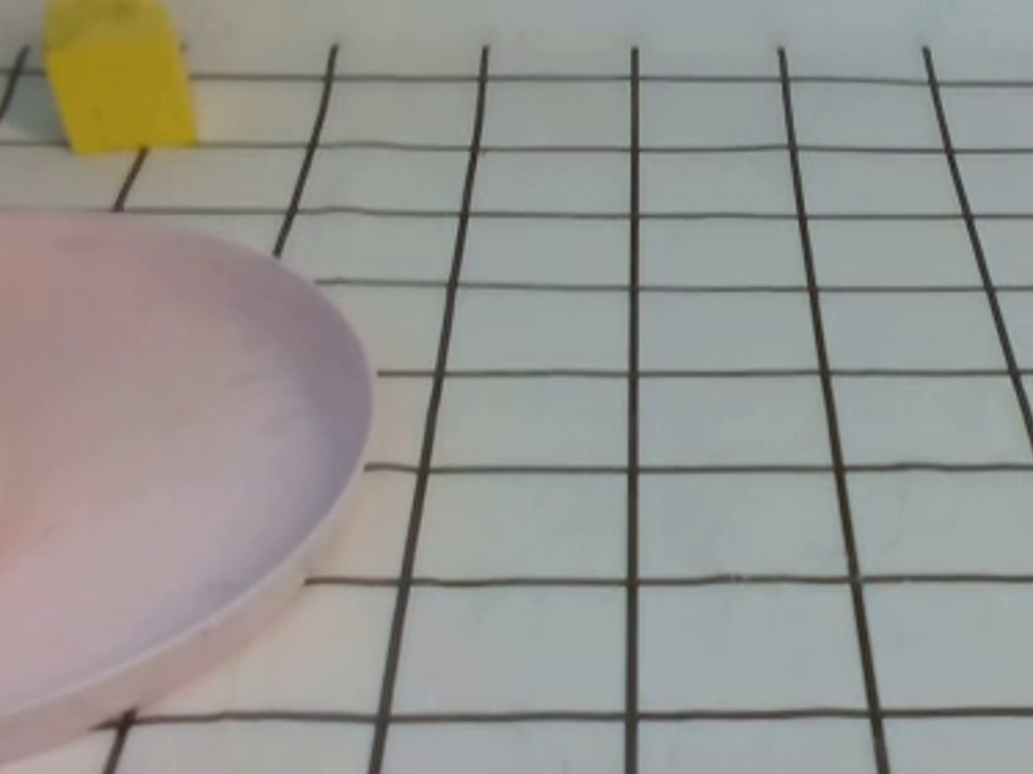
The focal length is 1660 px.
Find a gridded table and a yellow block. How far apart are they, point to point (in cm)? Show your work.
Gridded table: pixel (971, 552), depth ≈ 40.7 cm
Yellow block: pixel (111, 70), depth ≈ 51.3 cm
Difference in the image plane ≈ 28.8 cm
Depth difference = 51.3 - 40.7 = 10.6 cm
Straight-line distance = sqrt(difference in the image plane^2 + depth difference^2) = sqrt(28.8^2 + 10.6^2) = 30.7 cm
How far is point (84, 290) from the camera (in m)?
0.466
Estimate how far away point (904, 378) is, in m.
0.461
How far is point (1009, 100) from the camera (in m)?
0.590
